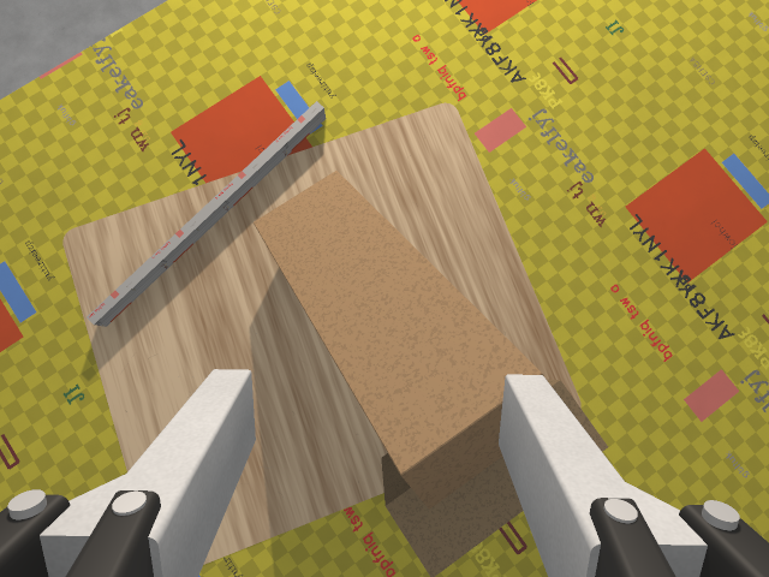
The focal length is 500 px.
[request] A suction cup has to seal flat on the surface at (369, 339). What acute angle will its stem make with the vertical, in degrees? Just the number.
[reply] 38
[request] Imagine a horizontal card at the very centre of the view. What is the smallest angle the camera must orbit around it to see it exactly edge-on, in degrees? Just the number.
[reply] 81
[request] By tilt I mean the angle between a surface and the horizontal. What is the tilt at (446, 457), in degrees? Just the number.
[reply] 52
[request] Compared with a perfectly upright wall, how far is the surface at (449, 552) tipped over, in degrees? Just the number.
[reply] 90
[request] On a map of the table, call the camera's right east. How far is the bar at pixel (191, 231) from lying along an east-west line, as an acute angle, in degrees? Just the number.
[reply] 46
